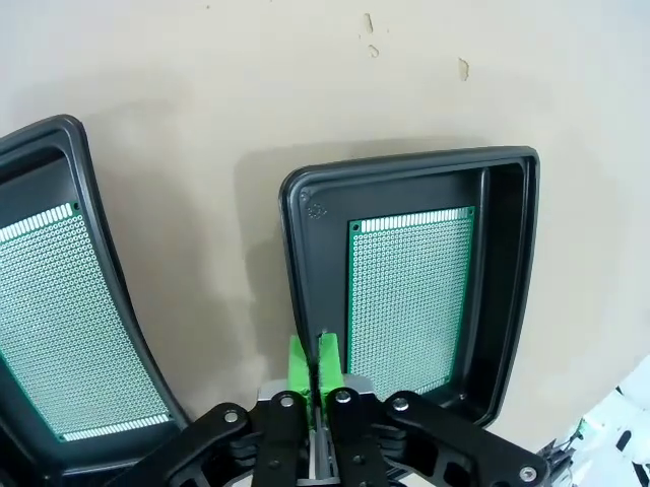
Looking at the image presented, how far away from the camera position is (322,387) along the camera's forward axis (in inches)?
4.67

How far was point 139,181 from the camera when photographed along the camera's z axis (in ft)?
0.44

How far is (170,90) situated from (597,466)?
1364mm

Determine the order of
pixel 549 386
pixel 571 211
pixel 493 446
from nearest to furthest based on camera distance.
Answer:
pixel 493 446
pixel 571 211
pixel 549 386

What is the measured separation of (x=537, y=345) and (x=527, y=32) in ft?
0.78

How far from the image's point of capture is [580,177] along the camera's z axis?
0.23 meters

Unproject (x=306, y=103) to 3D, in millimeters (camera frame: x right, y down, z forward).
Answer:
(-7, -61, 148)

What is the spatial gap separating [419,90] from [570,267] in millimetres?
199

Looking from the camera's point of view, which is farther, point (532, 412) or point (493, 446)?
point (532, 412)

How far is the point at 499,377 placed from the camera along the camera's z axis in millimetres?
198

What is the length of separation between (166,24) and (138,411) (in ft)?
0.59

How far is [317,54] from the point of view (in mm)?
143

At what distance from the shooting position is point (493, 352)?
197 millimetres

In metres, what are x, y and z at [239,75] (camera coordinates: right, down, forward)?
(-0.034, -0.070, 0.135)

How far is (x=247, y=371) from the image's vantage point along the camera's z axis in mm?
175

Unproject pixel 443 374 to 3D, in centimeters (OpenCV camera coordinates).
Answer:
(7.5, 8.0, 21.2)

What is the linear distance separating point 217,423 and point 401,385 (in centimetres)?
13.6

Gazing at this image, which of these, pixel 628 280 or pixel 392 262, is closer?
pixel 392 262

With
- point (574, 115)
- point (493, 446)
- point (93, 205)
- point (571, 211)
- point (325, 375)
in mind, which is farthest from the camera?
point (571, 211)

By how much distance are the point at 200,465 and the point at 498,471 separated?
0.07 metres

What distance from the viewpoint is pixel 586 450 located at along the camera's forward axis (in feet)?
2.11

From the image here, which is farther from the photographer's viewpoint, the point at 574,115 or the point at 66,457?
the point at 574,115

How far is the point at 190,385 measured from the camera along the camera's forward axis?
0.544ft
